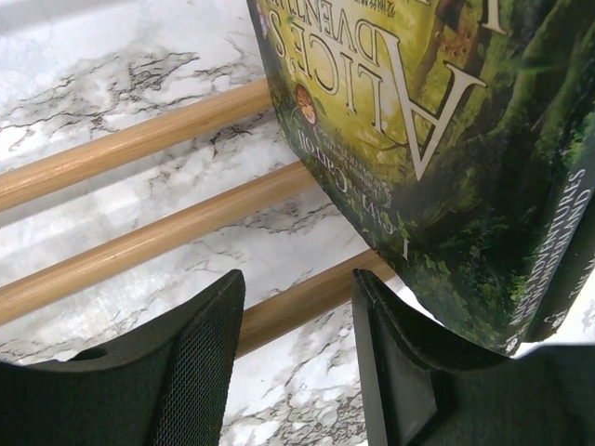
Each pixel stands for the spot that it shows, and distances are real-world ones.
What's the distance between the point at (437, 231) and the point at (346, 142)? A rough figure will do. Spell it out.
Five centimetres.
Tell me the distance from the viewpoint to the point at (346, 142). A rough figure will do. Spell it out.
Fourteen centimetres.
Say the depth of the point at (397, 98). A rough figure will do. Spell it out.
Ten centimetres.
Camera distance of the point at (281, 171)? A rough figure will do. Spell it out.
Twenty-one centimetres.
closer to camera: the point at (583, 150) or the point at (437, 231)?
The point at (583, 150).
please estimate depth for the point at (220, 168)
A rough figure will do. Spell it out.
Twenty-four centimetres.
